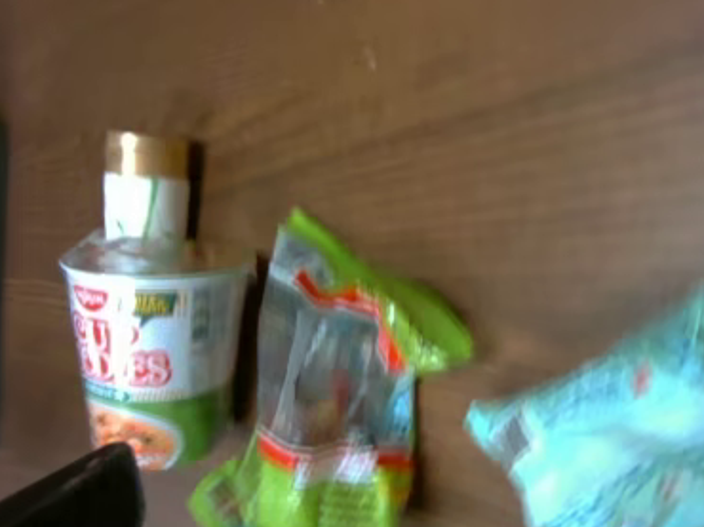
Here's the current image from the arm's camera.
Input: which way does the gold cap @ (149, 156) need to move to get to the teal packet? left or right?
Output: right
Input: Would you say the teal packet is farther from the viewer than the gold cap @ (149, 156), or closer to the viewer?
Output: closer
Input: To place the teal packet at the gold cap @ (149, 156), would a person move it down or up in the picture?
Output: up
